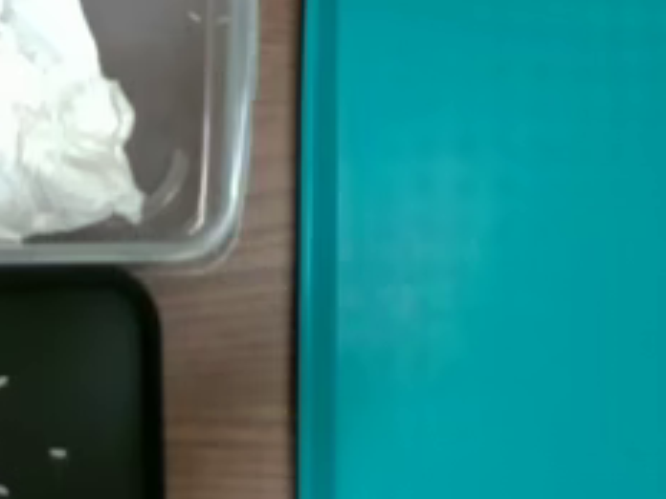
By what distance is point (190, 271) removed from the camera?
1.277ft

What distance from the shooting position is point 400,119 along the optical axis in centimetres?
40.2

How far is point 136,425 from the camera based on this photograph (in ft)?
1.252

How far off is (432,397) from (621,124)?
5.88 inches

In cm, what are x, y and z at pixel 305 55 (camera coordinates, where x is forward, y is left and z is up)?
(39.0, 1.1, 8.1)

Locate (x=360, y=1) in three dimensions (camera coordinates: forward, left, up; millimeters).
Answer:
(401, -12, 108)

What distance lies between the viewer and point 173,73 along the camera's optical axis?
15.26 inches

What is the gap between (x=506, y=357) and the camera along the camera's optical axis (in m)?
0.404

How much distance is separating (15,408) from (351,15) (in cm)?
21.2

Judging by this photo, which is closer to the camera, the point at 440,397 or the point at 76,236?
the point at 76,236

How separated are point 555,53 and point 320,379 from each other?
0.585 ft

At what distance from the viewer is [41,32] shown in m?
0.359

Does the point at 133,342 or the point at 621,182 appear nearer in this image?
the point at 133,342

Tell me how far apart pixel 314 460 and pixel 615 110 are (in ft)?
0.667

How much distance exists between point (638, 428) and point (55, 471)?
24.6 centimetres

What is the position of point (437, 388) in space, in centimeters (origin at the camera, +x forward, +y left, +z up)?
(39.9, -4.5, -5.9)

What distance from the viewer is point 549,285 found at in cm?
40.7

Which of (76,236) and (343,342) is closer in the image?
(76,236)

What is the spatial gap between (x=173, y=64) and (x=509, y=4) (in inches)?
5.91

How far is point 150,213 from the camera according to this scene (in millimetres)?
381

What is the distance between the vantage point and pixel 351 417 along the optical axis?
0.394 m
